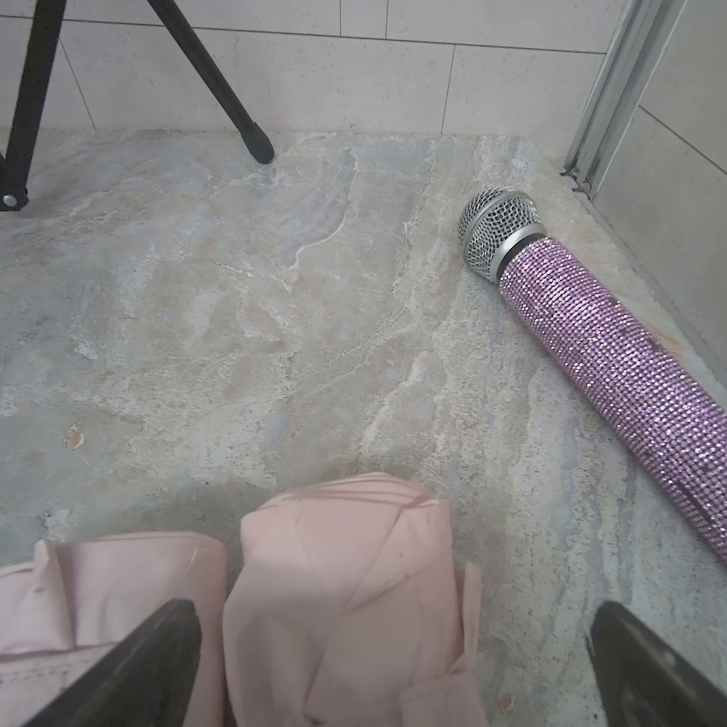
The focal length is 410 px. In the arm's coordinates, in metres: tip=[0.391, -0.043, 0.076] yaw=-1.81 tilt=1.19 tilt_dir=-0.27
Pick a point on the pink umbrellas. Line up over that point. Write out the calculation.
Pink umbrellas: at (340, 585)
Going straight down, the gripper lands at: (378, 667)
Offset right in the image: about -0.013 m
Offset up in the image: about 0.011 m
Image right, in the arm's axes = (cos(yaw), sin(yaw)) = (cos(-1.81), sin(-1.81)) = (-0.237, -0.972)
Image up, in the arm's axes = (-sin(yaw), cos(yaw)) = (0.972, -0.237)
Move = offset right * image right + offset up * image up = -0.013 * (-0.237, -0.972) + 0.011 * (0.972, -0.237) = (0.014, 0.010) m
Goal = tip + move = (0.391, -0.043) + (0.014, 0.010) = (0.405, -0.033) m
Distance to move = sqrt(0.014^2 + 0.010^2) = 0.017 m
Lined up before the move (within 0.02 m)? 0.017 < 0.02, so yes
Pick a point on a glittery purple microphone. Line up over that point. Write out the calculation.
Glittery purple microphone: at (643, 403)
Going straight down, the gripper lands at: (378, 667)
Offset right in the image: about 0.114 m
Offset up in the image: about 0.090 m
Image right, in the arm's axes = (cos(yaw), sin(yaw)) = (cos(-1.81), sin(-1.81)) = (-0.237, -0.972)
Image up, in the arm's axes = (-sin(yaw), cos(yaw)) = (0.972, -0.237)
Move = offset right * image right + offset up * image up = 0.114 * (-0.237, -0.972) + 0.090 * (0.972, -0.237) = (0.060, -0.132) m
Goal = tip + move = (0.391, -0.043) + (0.060, -0.132) = (0.451, -0.175) m
Distance to move = sqrt(0.060^2 + (-0.132)^2) = 0.145 m
Lined up before the move (within 0.02 m)? 0.145 >= 0.02, so no
